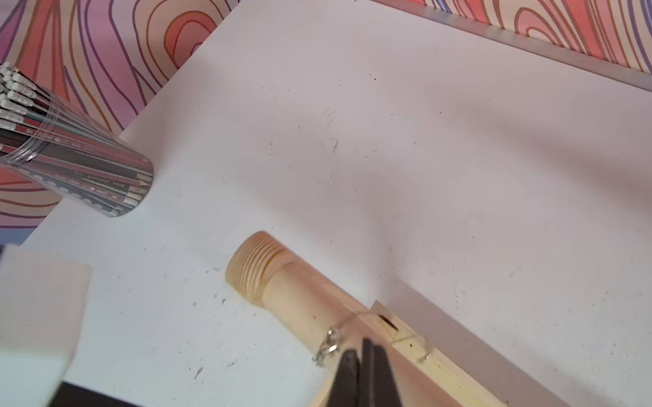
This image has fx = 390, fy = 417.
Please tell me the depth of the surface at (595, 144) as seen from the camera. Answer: Approximately 358mm.
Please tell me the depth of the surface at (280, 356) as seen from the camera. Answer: Approximately 397mm.
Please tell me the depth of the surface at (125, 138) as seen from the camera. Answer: Approximately 580mm.
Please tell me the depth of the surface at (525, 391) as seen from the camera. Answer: Approximately 318mm.
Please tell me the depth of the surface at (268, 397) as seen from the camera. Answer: Approximately 388mm.
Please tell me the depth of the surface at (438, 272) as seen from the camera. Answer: Approximately 371mm.
